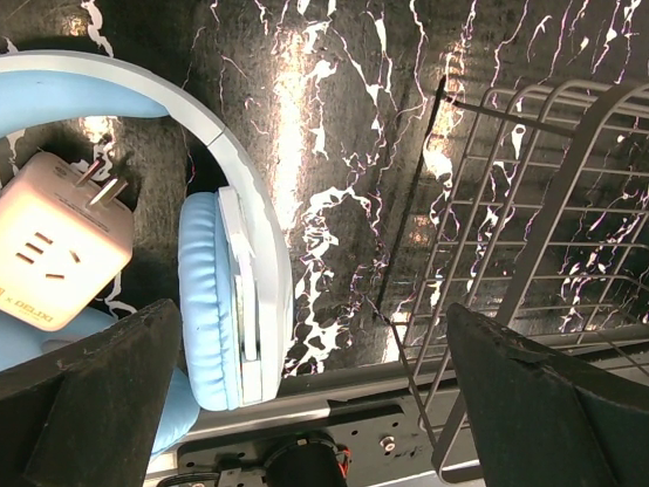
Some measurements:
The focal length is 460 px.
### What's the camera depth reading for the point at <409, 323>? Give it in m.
0.369 metres.

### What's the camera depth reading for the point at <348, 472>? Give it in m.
0.434 metres.

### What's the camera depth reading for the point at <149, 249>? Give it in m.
0.272 metres.

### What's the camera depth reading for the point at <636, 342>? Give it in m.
0.498 metres.

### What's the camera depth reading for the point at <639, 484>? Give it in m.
0.063 metres.

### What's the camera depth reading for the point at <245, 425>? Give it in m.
0.369 metres.

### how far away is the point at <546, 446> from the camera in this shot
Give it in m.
0.086 metres.

